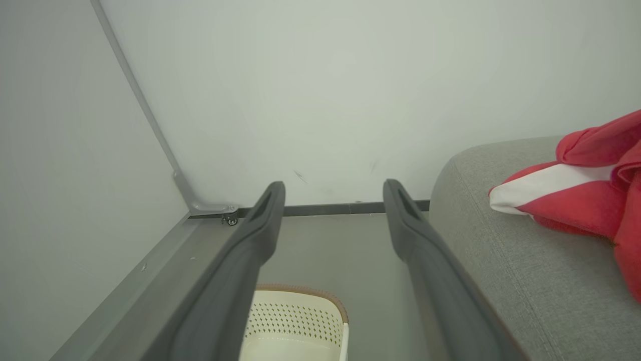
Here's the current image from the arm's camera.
nearer the camera? the surface at (x=241, y=299) or the surface at (x=311, y=105) surface at (x=241, y=299)
nearer the camera? the surface at (x=569, y=162) or the surface at (x=234, y=170) surface at (x=569, y=162)
nearer the camera? the surface at (x=150, y=120) or the surface at (x=546, y=23) surface at (x=546, y=23)
How far back from the lens is the surface at (x=583, y=213)? Report lengths in cm. A rough figure will do. Leave out the unit. 23
